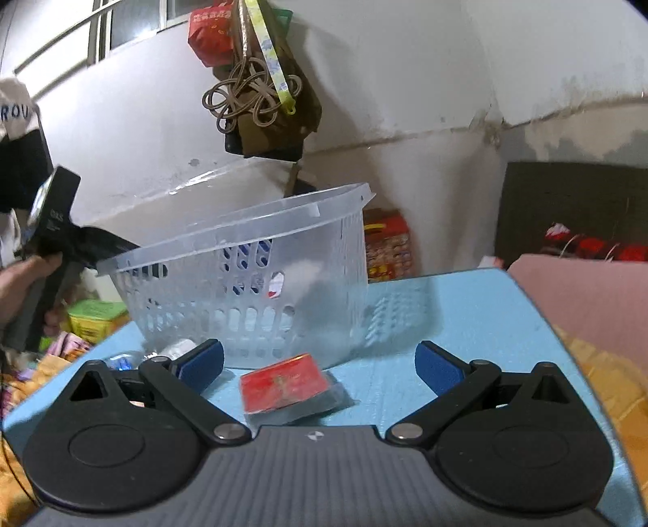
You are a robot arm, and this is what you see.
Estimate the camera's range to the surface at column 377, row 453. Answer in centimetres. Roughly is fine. 5 centimetres.
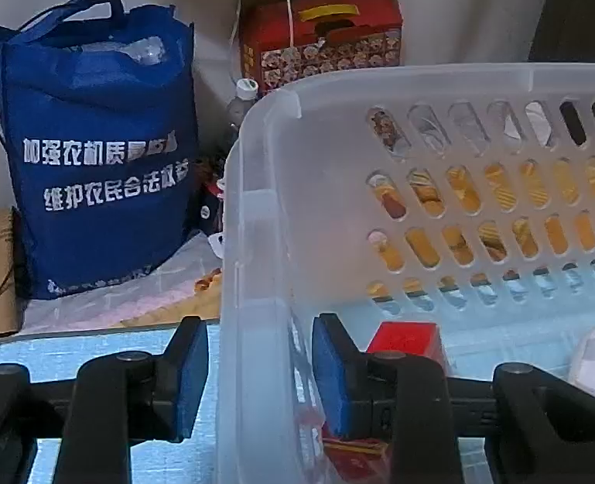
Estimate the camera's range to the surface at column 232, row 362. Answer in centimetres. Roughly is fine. 11 centimetres.
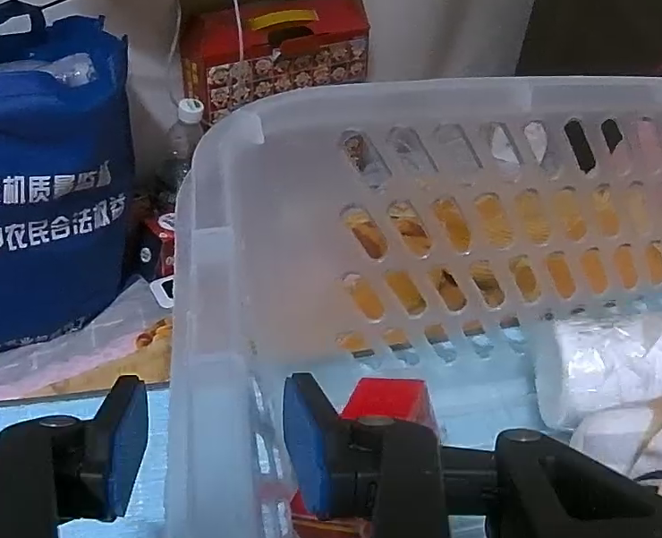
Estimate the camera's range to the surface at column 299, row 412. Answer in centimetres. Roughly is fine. 12 centimetres.
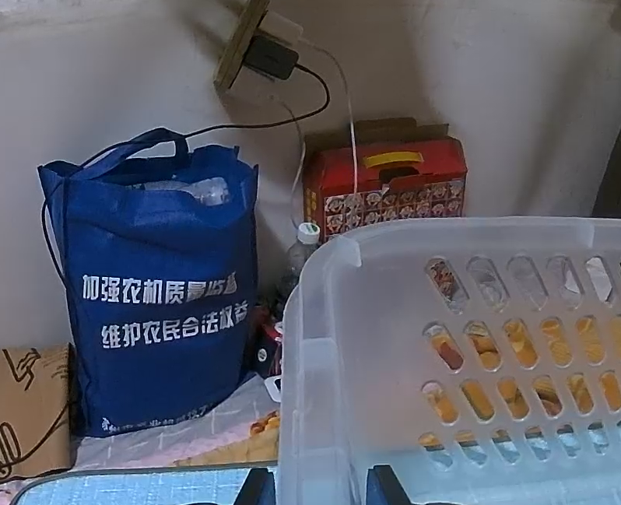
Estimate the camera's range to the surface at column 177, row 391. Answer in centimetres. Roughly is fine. 71 centimetres.
